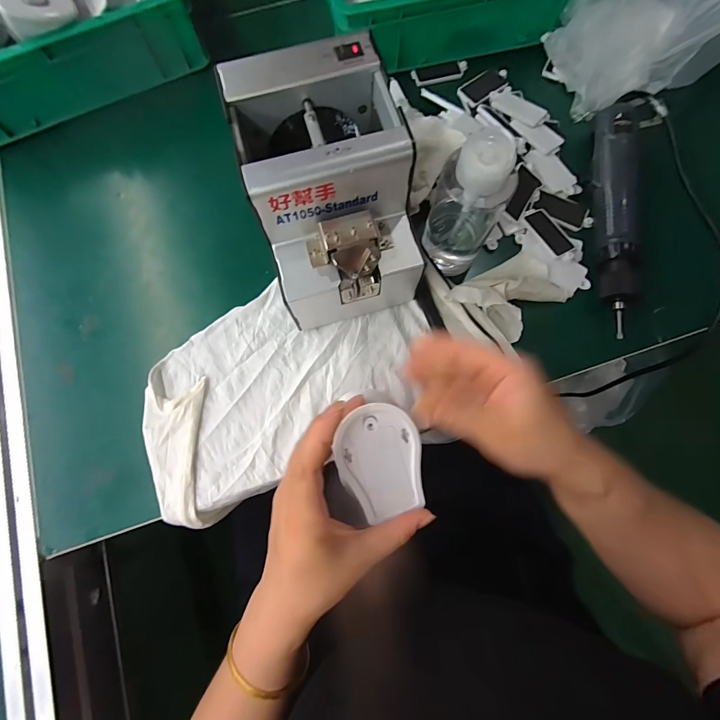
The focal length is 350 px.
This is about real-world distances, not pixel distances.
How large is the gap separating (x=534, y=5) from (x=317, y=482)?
57.4 centimetres

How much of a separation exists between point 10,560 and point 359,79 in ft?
1.70

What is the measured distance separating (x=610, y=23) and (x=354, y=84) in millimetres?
356

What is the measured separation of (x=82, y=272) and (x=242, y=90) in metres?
0.37

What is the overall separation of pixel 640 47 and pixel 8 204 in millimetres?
744

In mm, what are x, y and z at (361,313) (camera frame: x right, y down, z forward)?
(1, -49, 367)

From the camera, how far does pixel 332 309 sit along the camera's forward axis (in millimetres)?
358

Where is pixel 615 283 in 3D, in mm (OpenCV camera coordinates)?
(259, -77, 352)

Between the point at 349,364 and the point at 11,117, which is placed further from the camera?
the point at 11,117

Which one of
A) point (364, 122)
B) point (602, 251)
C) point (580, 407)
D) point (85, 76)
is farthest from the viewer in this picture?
point (580, 407)

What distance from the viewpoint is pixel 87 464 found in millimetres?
416

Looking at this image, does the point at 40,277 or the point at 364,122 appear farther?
the point at 40,277

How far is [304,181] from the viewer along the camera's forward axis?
251 millimetres

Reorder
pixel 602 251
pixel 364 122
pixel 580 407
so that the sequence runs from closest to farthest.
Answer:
pixel 364 122 → pixel 602 251 → pixel 580 407

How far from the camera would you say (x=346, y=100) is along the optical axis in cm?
29.2

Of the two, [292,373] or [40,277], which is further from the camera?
[40,277]

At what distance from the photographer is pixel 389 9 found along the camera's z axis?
0.38m

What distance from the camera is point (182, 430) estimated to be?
33.9cm

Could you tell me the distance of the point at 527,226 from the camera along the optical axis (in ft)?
1.25

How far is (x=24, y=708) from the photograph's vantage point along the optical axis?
11.33 inches

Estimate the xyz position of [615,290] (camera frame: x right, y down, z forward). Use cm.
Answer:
(25.8, -7.0, 35.1)

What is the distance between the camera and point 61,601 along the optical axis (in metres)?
0.32

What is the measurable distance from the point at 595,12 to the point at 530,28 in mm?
69
